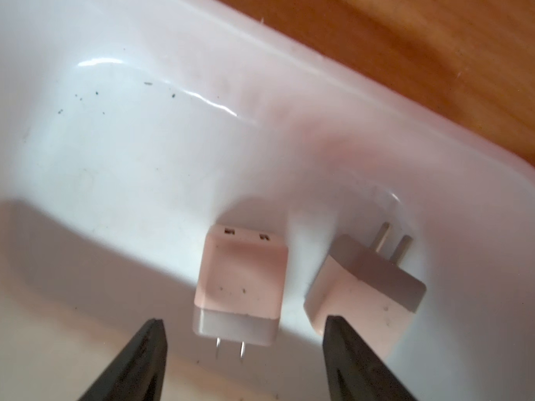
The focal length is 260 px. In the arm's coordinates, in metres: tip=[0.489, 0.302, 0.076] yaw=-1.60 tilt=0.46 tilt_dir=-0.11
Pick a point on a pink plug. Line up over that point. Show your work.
Pink plug: pixel (239, 291)
Where the gripper would land: (243, 300)
Error right in the image ≈ -0.002 m
Error up in the image ≈ 0.004 m
Image right, in the arm's axes = (cos(yaw), sin(yaw)) = (cos(-1.60), sin(-1.60)) = (-0.029, -1.000)
Image up, in the arm's axes = (-sin(yaw), cos(yaw)) = (1.000, -0.029)
Move = error right × image right + error up × image up = -0.002 × (-0.029, -1.000) + 0.004 × (1.000, -0.029) = (0.004, 0.002) m
Goal = tip + move = (0.489, 0.302) + (0.004, 0.002) = (0.493, 0.304) m
Distance to move = √(0.004² + 0.002²) = 0.004 m
Lined up before moving (within 0.02 m)? 0.004 < 0.02, so yes
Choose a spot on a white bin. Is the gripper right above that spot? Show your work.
White bin: pixel (82, 77)
Where the gripper would land: (243, 300)
Error right in the image ≈ -0.085 m
Error up in the image ≈ 0.102 m
Image right, in the arm's axes = (cos(yaw), sin(yaw)) = (cos(-1.60), sin(-1.60)) = (-0.029, -1.000)
Image up, in the arm's axes = (-sin(yaw), cos(yaw)) = (1.000, -0.029)
Move = error right × image right + error up × image up = -0.085 × (-0.029, -1.000) + 0.102 × (1.000, -0.029) = (0.104, 0.082) m
Goal = tip + move = (0.489, 0.302) + (0.104, 0.082) = (0.593, 0.384) m
Distance to move = √(0.104² + 0.082²) = 0.132 m
Lined up (within 0.02 m)? 0.132 ≥ 0.02, so no
